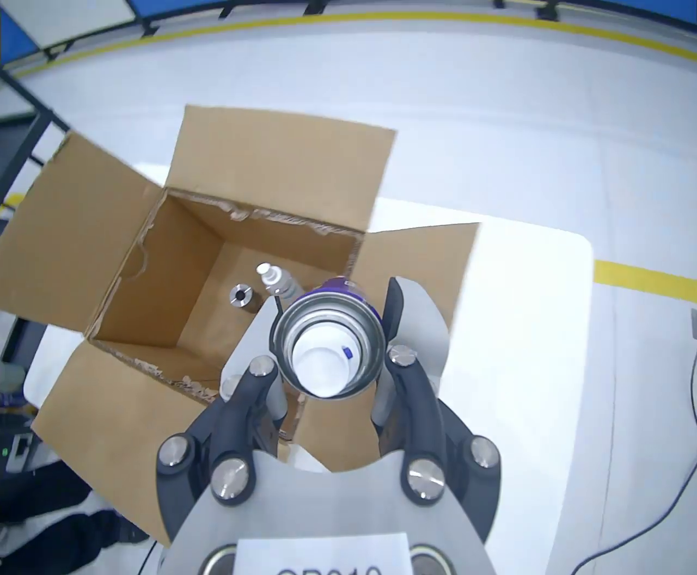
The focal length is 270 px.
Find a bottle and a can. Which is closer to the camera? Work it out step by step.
Bottle: at (279, 281), depth: about 36.8 cm
Can: at (331, 347), depth: about 8.5 cm
Depths: 8.5 < 36.8
Closer to the camera: can
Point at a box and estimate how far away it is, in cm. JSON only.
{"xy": [98, 228], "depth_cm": 32.7}
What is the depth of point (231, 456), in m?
0.06
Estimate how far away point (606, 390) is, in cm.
78.0
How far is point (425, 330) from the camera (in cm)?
9.6
